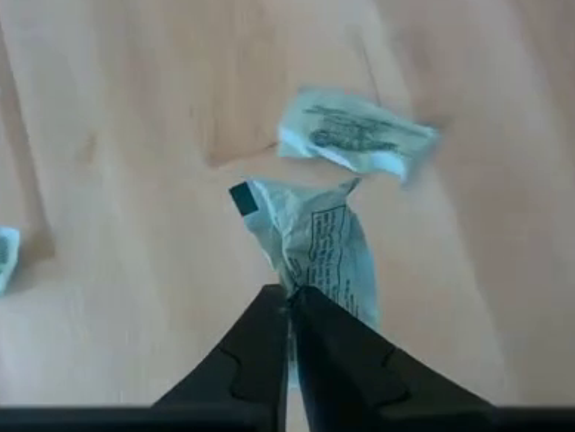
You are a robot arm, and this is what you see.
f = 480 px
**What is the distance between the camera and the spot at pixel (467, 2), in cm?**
Measured from the camera, the spot at pixel (467, 2) is 19.3 cm away.

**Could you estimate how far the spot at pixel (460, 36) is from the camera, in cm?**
In camera coordinates, the spot at pixel (460, 36) has a depth of 19.3 cm.

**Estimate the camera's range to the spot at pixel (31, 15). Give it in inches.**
The estimated depth of the spot at pixel (31, 15) from the camera is 9.4 in.

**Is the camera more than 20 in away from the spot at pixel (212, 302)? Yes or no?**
no

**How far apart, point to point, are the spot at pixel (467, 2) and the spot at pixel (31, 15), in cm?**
The distance of the spot at pixel (467, 2) from the spot at pixel (31, 15) is about 20.8 cm.

